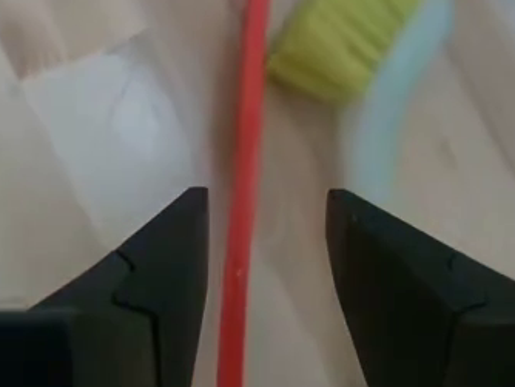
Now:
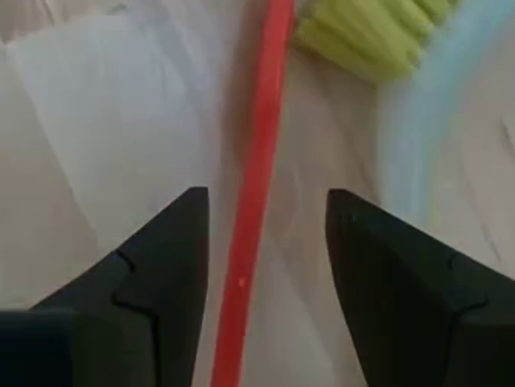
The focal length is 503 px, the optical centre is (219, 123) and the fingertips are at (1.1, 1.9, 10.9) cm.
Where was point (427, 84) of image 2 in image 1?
[378, 102]
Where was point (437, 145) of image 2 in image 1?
[390, 155]
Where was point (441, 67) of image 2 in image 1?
[389, 89]
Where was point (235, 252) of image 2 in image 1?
[230, 253]
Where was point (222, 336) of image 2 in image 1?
[223, 338]
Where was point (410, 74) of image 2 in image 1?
[364, 95]
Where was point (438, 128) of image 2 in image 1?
[390, 141]
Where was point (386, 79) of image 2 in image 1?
[344, 100]
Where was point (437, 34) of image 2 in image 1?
[384, 63]
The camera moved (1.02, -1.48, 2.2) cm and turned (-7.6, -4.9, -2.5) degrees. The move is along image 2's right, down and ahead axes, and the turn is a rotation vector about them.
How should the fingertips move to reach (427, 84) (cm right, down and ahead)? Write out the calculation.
In image 1: (378, 102)
Lens distortion: small
Without the rotation = (378, 102) rotated by (7.6, 4.9, 2.5) degrees = (432, 41)
Shift in y = 41 - 84 = -43 px
Pixels from centre = 41 - 123 = -82 px
Depth = (focal length * move down - pixels from centre * move ahead) / shift = (503 * (-1.48) - (-82) * 2.2) / (-43) = (-744.44 - (-180.4)) / (-43) = -564.04 / (-43) = 13.1 cm
Right of the camera = (x - centre x) * depth / focal length = (427 - 219) * 13.1 / 503 = 5.4 cm
Down from the camera = (y - centre y) * depth / focal length = (84 - 123) * 13.1 / 503 = -1.0 cm
From the fingertips = (right, down, depth) - fingertips = (5.4, -1.0, 13.1) - (1.1, 1.9, 10.9) = (4.3, -2.9, 2.2) cm
Between the fingers? no
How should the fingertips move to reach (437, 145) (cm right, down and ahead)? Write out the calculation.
In image 1: (390, 155)
Lens distortion: small
Without the rotation = (390, 155) rotated by (7.6, 4.9, 2.5) degrees = (439, 97)
Shift in y = 97 - 145 = -48 px
Pixels from centre = 97 - 123 = -26 px
Depth = (focal length * move down - pixels from centre * move ahead) / shift = (503 * (-1.48) - (-26) * 2.2) / (-48) = (-744.44 - (-57.2)) / (-48) = -687.24 / (-48) = 14.3 cm
Right of the camera = (x - centre x) * depth / focal length = (437 - 219) * 14.3 / 503 = 6.2 cm
Down from the camera = (y - centre y) * depth / focal length = (145 - 123) * 14.3 / 503 = 0.6 cm
From the fingertips = (right, down, depth) - fingertips = (6.2, 0.6, 14.3) - (1.1, 1.9, 10.9) = (5.1, -1.3, 3.4) cm
Between the fingers? no
